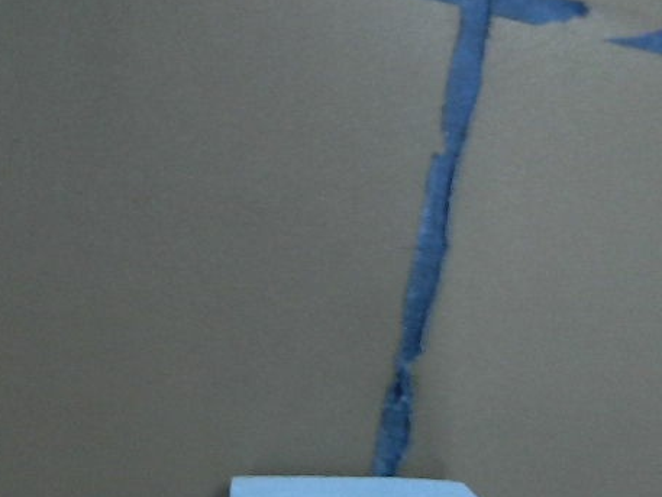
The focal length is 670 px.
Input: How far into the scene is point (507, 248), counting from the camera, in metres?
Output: In this image, the depth of point (507, 248) is roughly 0.191 m.
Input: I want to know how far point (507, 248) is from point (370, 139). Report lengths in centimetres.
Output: distance from point (507, 248) to point (370, 139) is roughly 4.9 cm
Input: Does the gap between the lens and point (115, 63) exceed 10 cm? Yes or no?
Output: Yes.
